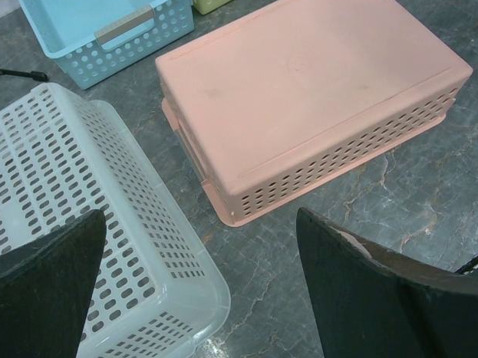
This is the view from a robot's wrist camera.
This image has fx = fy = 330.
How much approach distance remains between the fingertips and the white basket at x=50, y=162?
Around 13.6 cm.
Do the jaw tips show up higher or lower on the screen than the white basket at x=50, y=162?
Lower.
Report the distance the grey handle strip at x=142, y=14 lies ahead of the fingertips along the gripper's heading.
Around 33.7 cm.
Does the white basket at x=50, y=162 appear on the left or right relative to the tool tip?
Left.
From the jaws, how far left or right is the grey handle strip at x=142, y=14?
Left: 7.2 cm.
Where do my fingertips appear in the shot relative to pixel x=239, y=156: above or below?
Below.
